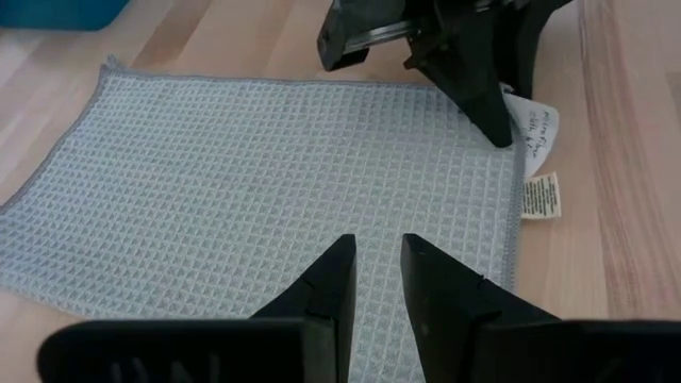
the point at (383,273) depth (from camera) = 18.7 centimetres
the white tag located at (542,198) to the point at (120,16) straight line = 44.0 centimetres
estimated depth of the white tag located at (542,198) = 19.2 centimetres
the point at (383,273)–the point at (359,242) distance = 2.3 centimetres
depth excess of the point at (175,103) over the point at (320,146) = 4.7 centimetres
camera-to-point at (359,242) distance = 19.8 centimetres
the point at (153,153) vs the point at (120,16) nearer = the point at (153,153)
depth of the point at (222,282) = 20.0 centimetres
